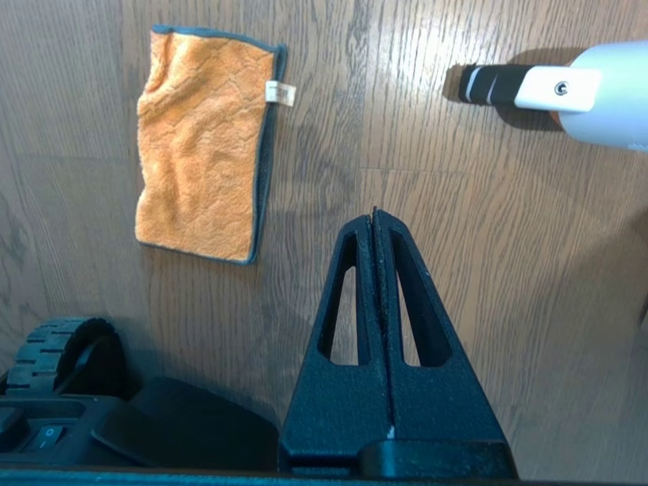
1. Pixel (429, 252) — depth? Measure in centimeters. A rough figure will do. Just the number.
50
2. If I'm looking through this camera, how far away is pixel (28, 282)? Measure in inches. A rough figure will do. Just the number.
21
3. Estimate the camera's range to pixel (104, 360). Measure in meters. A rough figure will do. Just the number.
0.52
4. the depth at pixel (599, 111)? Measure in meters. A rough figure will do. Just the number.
0.31
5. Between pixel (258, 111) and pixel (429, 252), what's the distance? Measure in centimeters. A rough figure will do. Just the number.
24
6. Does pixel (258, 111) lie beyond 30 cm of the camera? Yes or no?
yes
